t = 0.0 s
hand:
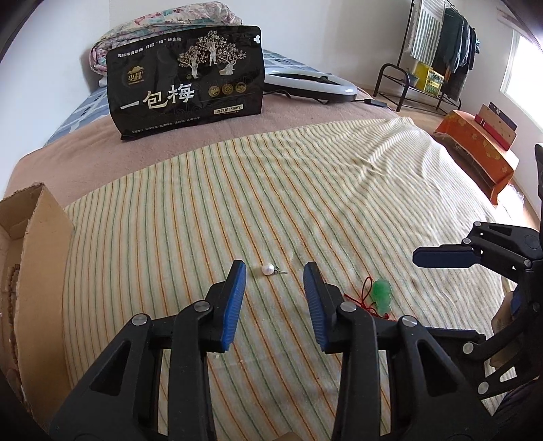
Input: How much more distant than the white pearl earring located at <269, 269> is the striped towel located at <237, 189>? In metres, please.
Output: 0.052 m
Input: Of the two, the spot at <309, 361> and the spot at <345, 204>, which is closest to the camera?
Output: the spot at <309, 361>
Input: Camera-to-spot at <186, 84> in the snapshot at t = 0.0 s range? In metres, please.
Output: 0.236 m
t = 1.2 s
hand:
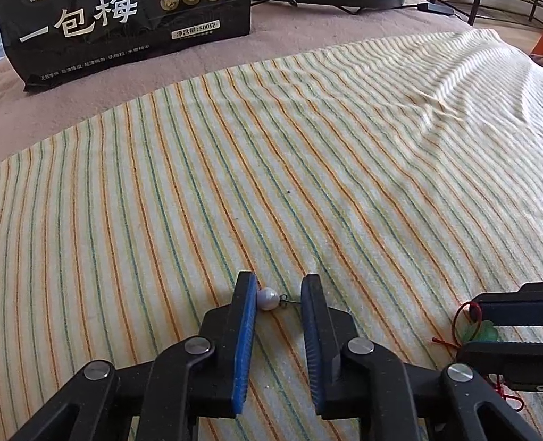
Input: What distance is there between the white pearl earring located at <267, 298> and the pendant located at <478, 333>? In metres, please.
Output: 0.092 m
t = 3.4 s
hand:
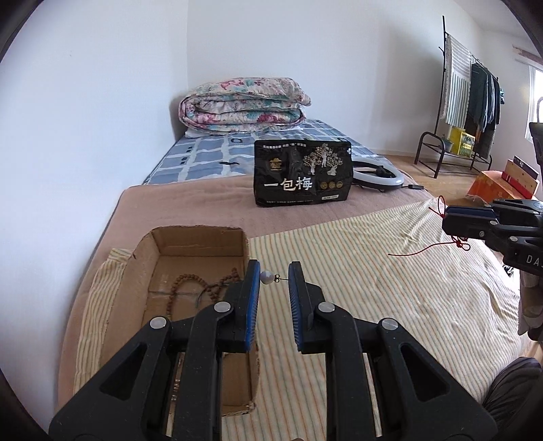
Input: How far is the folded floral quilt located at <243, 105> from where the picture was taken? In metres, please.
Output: 1.030 m
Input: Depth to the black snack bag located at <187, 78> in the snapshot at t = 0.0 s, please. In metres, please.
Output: 0.232 m
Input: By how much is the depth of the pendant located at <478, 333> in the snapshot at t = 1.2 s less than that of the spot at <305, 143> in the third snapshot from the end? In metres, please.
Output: 0.138 m
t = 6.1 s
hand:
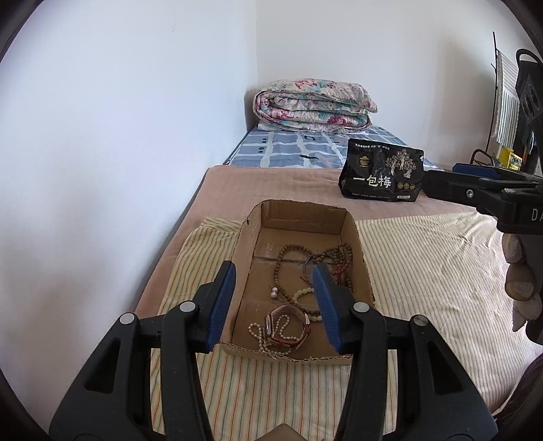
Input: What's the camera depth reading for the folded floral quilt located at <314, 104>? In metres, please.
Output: 1.071 m
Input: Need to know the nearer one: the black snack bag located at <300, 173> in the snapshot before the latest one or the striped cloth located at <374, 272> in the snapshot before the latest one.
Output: the striped cloth
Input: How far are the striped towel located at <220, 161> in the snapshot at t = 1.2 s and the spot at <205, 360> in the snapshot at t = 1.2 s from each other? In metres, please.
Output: 0.115 m
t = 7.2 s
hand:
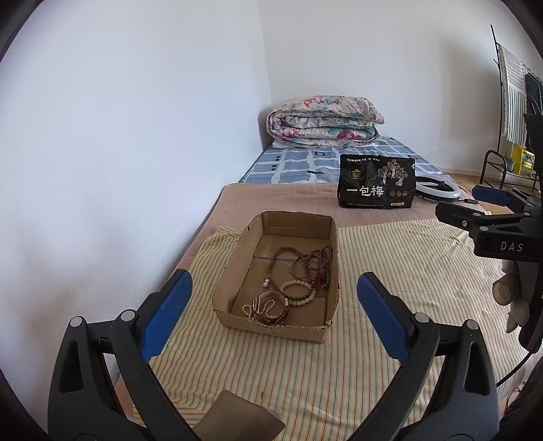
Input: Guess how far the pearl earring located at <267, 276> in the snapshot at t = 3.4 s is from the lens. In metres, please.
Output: 0.118 m
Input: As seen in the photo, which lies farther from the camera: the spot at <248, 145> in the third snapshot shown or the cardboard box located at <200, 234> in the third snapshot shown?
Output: the spot at <248, 145> in the third snapshot shown
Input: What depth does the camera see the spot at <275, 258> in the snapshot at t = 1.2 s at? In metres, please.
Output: 0.137 m
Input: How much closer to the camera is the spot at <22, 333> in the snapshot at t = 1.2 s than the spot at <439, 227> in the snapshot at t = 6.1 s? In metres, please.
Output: 0.287 m
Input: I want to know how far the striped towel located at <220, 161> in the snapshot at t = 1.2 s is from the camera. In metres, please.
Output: 0.170 m
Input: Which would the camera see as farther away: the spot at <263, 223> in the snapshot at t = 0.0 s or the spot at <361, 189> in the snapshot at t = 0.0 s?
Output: the spot at <361, 189> in the snapshot at t = 0.0 s
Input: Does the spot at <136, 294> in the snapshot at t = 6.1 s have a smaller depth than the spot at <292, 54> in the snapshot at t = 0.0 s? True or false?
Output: true
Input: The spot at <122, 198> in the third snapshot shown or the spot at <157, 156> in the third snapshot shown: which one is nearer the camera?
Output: the spot at <122, 198> in the third snapshot shown
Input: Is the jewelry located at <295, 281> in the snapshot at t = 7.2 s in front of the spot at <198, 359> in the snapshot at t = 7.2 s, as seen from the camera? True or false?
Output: false
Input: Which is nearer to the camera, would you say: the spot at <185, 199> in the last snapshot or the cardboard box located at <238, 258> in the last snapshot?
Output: the cardboard box located at <238, 258> in the last snapshot
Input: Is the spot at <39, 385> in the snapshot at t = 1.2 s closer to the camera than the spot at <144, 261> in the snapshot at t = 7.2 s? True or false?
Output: true
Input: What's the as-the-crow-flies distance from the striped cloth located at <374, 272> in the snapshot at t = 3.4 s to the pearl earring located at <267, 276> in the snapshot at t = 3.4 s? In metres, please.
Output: 0.279 m
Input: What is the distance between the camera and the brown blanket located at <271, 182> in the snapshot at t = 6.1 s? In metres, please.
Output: 0.571 m
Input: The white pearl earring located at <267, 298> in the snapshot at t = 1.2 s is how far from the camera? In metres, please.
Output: 0.122 m
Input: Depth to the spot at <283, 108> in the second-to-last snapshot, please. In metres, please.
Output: 1.083 m
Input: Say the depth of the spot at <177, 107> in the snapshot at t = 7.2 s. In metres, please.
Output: 0.434 m
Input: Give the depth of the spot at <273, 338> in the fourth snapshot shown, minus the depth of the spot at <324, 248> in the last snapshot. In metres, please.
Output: -0.195 m
